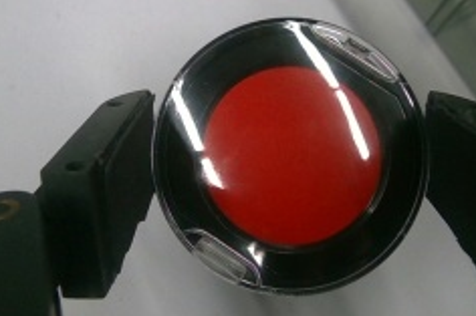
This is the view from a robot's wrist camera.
**Question:** Is the red disc at 291,164 more than 10 millimeters in width?
**Answer:** Yes.

**Question:** How far does the camera sit from the red disc at 291,164? Report lengths in millimetres. Tell me briefly.
**Answer:** Somewhere near 84 millimeters.

